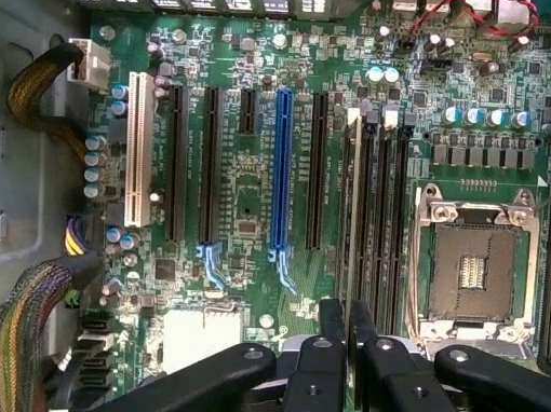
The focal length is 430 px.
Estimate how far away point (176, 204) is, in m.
0.24
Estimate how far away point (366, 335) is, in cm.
12.5
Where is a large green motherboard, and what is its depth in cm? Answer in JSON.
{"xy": [174, 316], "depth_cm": 24.5}
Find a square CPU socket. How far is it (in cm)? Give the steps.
Pixel: (474, 257)
Opposite edges: (469, 319), (477, 226)
Span in the image = sqrt((477 - 469)^2 + (319 - 226)^2) = 93 px
True span: about 5.6 cm
Distance from the camera = focal length * true span / span in the image = 430 * 5.6 / 93 = 25.9 cm
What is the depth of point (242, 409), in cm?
9.6
